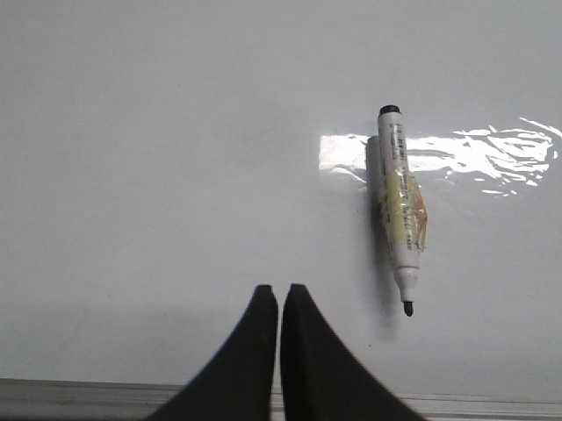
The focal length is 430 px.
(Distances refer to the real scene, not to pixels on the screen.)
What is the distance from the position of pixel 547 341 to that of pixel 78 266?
279mm

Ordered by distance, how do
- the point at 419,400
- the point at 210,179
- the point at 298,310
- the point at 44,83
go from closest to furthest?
1. the point at 298,310
2. the point at 419,400
3. the point at 210,179
4. the point at 44,83

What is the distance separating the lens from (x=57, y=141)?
0.953 ft

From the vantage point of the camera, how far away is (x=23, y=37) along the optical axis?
32.0 centimetres

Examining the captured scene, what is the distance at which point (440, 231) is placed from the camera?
0.900ft

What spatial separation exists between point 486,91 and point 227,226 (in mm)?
206

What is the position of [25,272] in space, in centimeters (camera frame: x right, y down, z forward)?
(-15.3, 4.7, 26.0)

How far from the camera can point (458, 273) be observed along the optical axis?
0.266m

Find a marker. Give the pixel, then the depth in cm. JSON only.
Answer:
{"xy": [400, 206], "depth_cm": 25.2}

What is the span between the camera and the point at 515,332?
0.835 ft

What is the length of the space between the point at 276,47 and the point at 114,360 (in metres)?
0.234

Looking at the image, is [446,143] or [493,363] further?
[446,143]

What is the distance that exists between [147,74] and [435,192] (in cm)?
21.5

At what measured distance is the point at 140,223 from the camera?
27.2cm

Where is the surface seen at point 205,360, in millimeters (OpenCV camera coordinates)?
(-43, 95, 246)

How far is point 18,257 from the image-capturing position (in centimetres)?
26.3

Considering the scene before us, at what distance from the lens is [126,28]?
324 mm

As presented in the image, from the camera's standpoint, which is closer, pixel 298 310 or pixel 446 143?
pixel 298 310
